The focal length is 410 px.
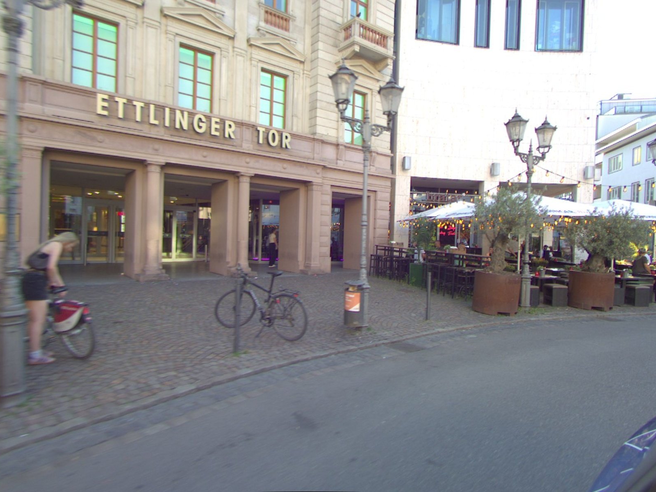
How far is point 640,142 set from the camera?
3795 centimetres

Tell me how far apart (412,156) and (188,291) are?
1225 centimetres

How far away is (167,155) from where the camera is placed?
1149cm

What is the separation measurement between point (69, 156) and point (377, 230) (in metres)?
11.3

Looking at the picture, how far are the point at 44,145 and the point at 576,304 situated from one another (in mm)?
13825

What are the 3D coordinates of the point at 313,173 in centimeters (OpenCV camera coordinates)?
(-52, -253, 1474)

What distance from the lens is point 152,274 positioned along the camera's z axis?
11.2 metres

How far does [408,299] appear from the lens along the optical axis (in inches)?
408

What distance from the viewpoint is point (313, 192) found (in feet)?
48.9

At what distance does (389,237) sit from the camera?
1770cm

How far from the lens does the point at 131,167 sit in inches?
451

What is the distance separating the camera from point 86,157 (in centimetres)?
1068

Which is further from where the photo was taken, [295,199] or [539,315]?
[295,199]

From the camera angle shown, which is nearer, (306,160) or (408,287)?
(408,287)

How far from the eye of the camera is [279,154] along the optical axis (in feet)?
44.9

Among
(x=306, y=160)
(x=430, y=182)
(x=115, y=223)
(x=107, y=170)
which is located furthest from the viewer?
(x=430, y=182)

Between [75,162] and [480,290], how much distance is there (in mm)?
10764

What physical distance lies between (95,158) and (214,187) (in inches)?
162

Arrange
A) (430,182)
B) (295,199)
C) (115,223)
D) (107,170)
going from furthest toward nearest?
(430,182) → (115,223) → (295,199) → (107,170)

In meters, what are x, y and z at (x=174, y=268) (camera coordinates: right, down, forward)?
(-5.71, 0.80, 14.92)

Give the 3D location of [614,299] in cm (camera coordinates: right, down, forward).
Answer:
(695, 126, 1021)

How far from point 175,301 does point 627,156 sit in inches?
1801
